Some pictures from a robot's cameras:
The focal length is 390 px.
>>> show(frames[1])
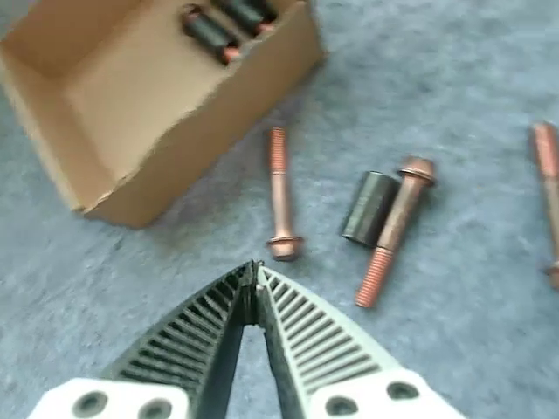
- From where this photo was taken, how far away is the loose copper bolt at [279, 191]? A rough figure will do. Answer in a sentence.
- The picture puts the loose copper bolt at [279, 191] at a depth of 20 centimeters.
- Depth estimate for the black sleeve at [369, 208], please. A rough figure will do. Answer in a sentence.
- Measured from the camera, the black sleeve at [369, 208] is 18 centimeters away.
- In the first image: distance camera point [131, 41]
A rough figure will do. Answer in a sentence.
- As far as I can tell, point [131, 41] is 28 centimeters from the camera.
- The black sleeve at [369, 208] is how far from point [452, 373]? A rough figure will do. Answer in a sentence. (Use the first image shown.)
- As the crow flies, point [452, 373] to the black sleeve at [369, 208] is 8 centimeters.
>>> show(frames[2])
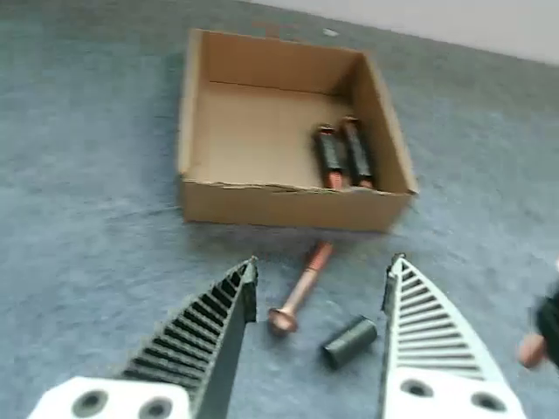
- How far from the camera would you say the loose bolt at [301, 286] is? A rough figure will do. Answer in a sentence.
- The z-distance from the camera to the loose bolt at [301, 286] is 25 centimeters.
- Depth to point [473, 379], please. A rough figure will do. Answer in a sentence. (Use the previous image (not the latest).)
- Point [473, 379] sits 17 centimeters from the camera.
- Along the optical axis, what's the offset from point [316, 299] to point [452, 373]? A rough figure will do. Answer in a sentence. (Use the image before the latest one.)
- The distance from the camera to point [452, 373] minus the distance to point [316, 299] comes out to 6 centimeters.
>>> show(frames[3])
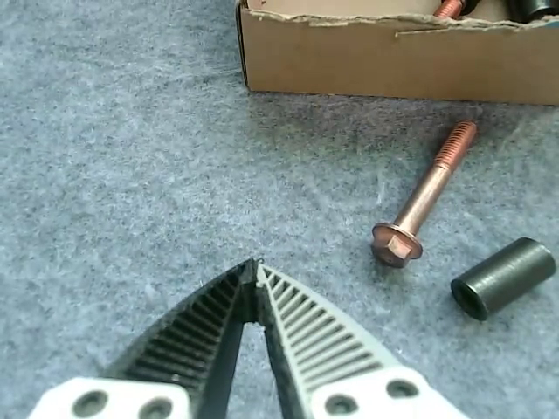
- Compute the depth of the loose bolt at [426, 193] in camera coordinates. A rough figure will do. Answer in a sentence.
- The loose bolt at [426, 193] has a depth from the camera of 16 centimeters.
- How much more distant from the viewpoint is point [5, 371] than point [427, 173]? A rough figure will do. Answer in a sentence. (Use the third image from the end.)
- Point [5, 371] sits deeper in the scene than point [427, 173], by 8 centimeters.
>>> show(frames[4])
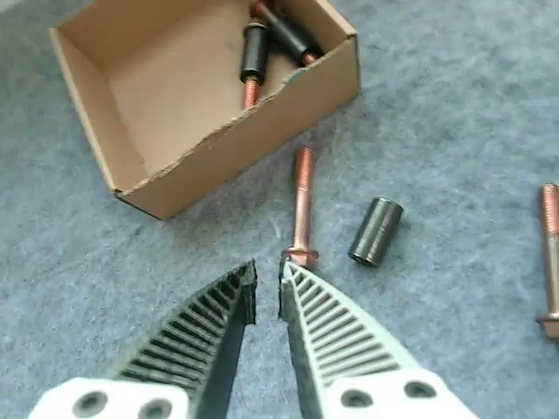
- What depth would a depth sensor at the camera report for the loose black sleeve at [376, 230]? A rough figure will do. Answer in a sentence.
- Along the camera's viewing axis, the loose black sleeve at [376, 230] is 20 centimeters out.
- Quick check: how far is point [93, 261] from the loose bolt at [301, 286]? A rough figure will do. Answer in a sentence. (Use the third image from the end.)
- The 3D distance between point [93, 261] and the loose bolt at [301, 286] comes to 13 centimeters.
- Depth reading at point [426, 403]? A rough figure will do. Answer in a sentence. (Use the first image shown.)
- Point [426, 403] sits 7 centimeters from the camera.
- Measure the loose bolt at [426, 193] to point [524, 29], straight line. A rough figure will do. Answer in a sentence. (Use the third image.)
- From the loose bolt at [426, 193] to point [524, 29] it is 6 centimeters.
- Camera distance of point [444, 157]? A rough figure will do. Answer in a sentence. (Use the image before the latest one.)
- Seen from the camera, point [444, 157] lies at a depth of 16 centimeters.
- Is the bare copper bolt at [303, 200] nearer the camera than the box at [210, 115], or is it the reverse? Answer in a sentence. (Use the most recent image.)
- Between the bare copper bolt at [303, 200] and the box at [210, 115], the one closer to the camera is the bare copper bolt.
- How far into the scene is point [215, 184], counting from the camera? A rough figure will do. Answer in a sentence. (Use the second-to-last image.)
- Point [215, 184] appears at a camera distance of 17 centimeters.
